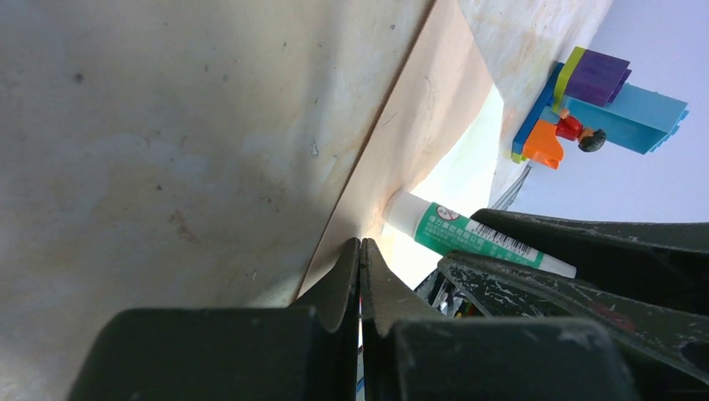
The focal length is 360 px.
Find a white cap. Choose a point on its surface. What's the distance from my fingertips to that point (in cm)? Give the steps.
Where the fingertips would meet: pixel (360, 247), depth ≈ 14.9 cm
White cap: pixel (405, 210), depth ≈ 15.5 cm
Ahead = object depth - fingertip depth = 15.5 - 14.9 = 0.6 cm
Right of the fingertips ≈ 1.9 cm
Down from the fingertips ≈ -1.5 cm
Straight-line distance = √(ahead² + right² + down²) = √(0.6² + 1.9² + (-1.5)²) = 2.5 cm
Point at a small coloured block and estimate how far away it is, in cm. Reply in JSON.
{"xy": [599, 73], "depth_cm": 32.6}
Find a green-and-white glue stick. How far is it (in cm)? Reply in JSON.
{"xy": [439, 229], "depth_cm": 14.7}
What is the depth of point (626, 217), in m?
0.62
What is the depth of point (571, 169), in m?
0.65
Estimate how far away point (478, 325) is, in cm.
3.4
